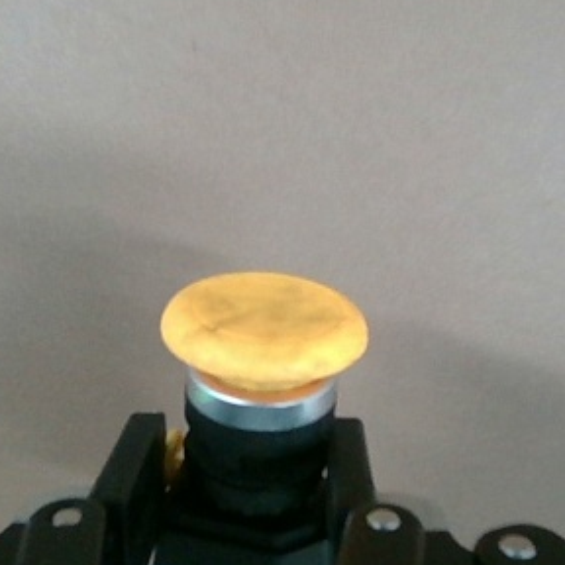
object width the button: 38 millimetres
